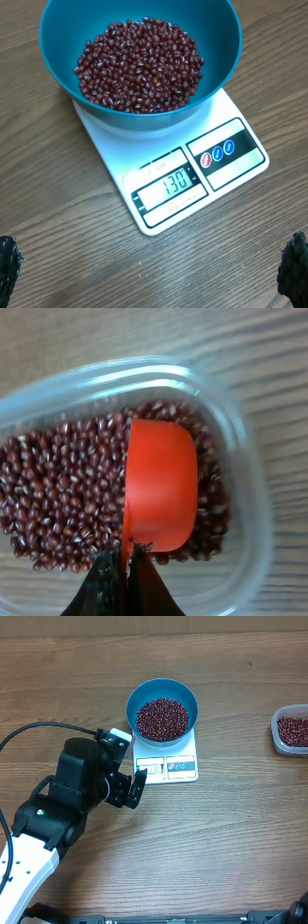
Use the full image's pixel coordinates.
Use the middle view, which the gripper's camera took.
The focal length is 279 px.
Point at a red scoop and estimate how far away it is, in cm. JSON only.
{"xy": [158, 483], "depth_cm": 11.4}
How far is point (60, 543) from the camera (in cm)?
16.7
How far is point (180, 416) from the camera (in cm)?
14.6
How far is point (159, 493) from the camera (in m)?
0.11
